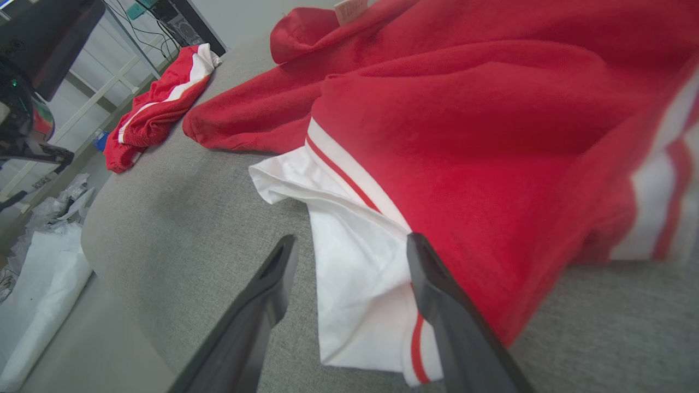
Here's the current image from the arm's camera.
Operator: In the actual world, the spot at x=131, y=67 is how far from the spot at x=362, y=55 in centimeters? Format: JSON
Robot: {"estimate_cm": 272.2}
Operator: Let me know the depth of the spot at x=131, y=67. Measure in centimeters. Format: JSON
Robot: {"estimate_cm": 203.3}
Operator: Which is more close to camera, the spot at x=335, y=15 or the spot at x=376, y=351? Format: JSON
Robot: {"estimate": "spot at x=376, y=351"}
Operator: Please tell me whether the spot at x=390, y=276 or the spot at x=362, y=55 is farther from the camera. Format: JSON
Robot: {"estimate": "spot at x=362, y=55"}
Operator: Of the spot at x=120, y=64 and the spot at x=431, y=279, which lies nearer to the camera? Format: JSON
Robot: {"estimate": "spot at x=431, y=279"}
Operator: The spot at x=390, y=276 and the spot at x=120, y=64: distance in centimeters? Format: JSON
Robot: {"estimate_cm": 281.6}
